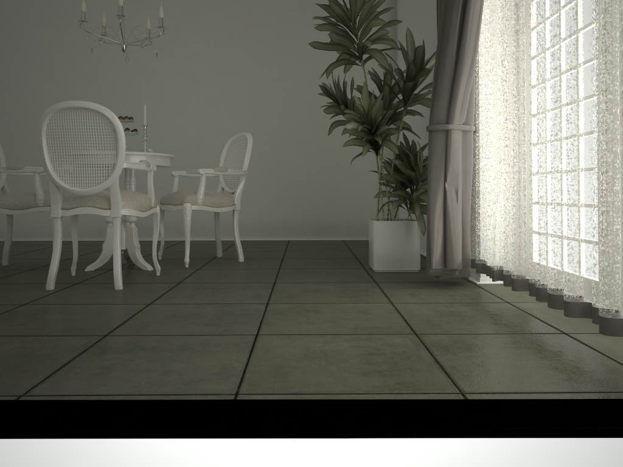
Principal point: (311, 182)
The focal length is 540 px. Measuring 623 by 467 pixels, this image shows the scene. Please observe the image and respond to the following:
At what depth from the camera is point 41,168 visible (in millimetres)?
3716

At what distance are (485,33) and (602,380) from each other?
1.96 m

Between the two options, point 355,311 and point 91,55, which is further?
point 91,55

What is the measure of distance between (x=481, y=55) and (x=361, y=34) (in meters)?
1.04

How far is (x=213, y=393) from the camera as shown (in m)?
1.47

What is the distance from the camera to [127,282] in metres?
3.31

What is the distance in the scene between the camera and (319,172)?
20.6 ft

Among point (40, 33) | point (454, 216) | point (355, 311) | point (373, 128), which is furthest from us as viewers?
point (40, 33)

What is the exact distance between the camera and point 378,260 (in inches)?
147

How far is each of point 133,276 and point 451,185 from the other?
83.4 inches

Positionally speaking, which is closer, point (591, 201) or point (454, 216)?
point (591, 201)

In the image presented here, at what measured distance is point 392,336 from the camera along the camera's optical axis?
2055 millimetres

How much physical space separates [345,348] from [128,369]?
0.73 m

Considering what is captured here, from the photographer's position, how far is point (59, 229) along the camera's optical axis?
310 centimetres

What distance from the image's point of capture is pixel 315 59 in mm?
6290

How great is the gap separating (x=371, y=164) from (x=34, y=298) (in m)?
4.16

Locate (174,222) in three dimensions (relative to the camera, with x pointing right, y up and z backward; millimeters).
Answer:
(-1594, -459, -6240)

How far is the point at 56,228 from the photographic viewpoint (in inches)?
122

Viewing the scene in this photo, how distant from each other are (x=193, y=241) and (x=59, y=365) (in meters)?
4.37

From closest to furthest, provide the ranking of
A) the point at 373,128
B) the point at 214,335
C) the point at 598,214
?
the point at 598,214
the point at 214,335
the point at 373,128

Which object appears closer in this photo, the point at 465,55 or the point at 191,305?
the point at 191,305

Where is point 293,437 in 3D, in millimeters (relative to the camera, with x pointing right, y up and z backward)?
(-48, -678, -1429)

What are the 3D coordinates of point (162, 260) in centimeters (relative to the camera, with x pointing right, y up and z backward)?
(-122, -63, -437)
